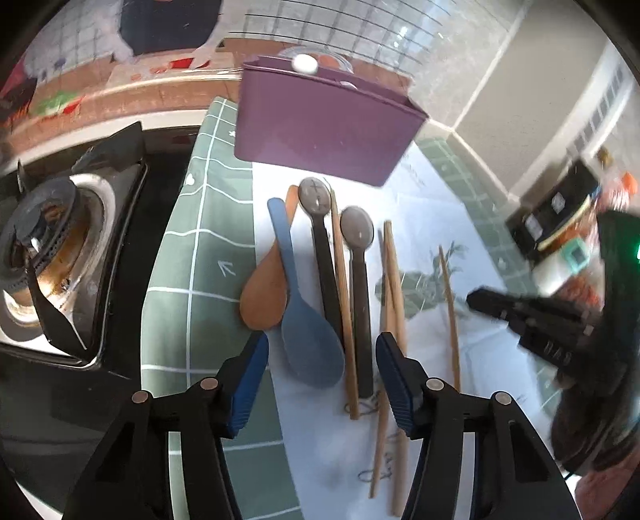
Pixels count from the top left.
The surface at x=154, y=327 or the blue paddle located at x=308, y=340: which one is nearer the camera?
the surface at x=154, y=327
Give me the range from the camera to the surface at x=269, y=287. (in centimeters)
about 16.3 centimeters
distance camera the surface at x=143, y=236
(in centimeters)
about 15.4 centimeters
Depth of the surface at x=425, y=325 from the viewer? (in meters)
about 0.190 meters
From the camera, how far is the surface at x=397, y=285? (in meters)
about 0.196 meters
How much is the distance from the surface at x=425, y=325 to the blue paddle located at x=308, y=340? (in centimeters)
about 10.3 centimeters
